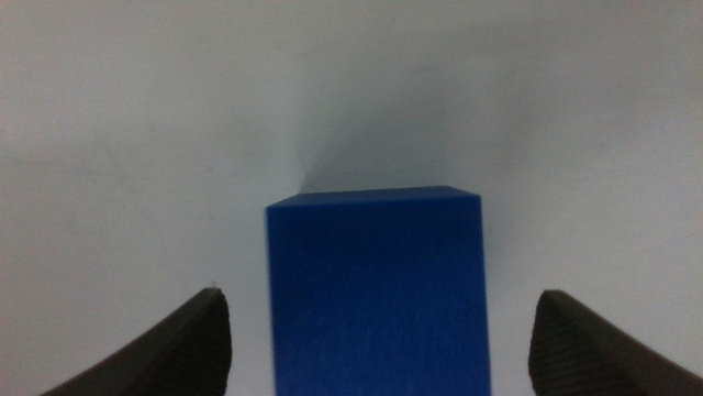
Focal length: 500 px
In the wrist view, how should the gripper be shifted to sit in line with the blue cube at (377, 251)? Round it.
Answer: Right 0 centimetres, up 2 centimetres.
